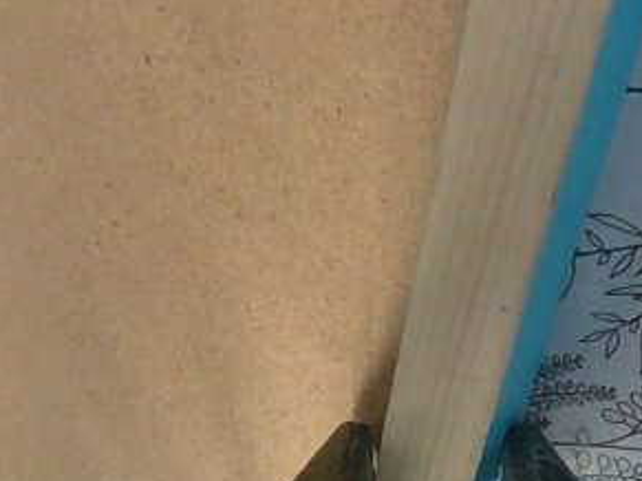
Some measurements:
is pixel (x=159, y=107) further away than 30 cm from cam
no

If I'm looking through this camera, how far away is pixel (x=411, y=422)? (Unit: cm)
14

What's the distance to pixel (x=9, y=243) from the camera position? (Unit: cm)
18

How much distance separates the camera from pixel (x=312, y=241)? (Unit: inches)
6

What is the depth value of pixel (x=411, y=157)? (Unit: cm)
13

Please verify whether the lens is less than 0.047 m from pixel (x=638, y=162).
no

